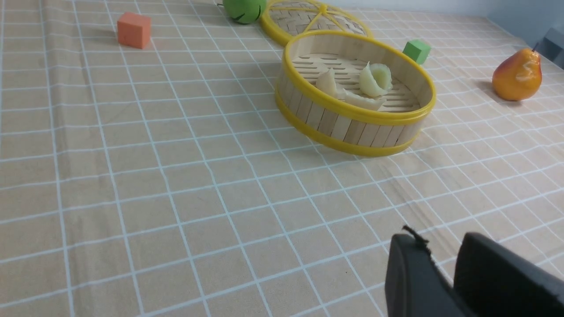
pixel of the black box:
Not visible.
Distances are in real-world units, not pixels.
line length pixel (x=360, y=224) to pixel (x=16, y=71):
18.1 inches.
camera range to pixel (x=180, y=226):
15.2 inches.
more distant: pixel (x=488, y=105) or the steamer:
Pixel (x=488, y=105).
